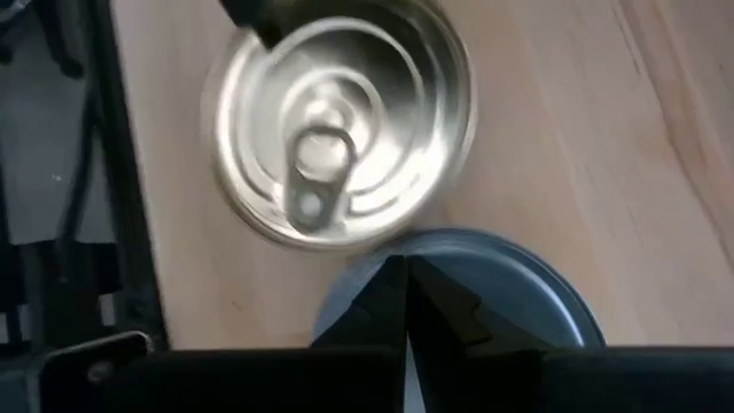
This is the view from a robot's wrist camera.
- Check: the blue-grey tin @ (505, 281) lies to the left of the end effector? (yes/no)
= No
